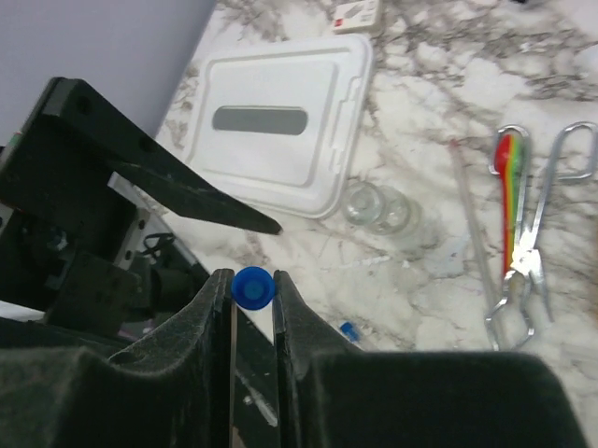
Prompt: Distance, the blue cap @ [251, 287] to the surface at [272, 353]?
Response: Roughly 0.396 m

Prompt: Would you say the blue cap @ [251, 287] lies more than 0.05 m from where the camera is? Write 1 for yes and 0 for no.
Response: 1

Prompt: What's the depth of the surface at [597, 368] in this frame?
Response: Roughly 0.318 m

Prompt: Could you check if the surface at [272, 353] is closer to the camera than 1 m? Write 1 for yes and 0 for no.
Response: 1

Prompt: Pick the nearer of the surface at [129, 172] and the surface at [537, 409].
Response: The surface at [537, 409]

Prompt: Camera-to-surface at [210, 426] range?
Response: Roughly 0.077 m

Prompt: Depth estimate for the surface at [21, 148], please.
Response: Roughly 0.158 m

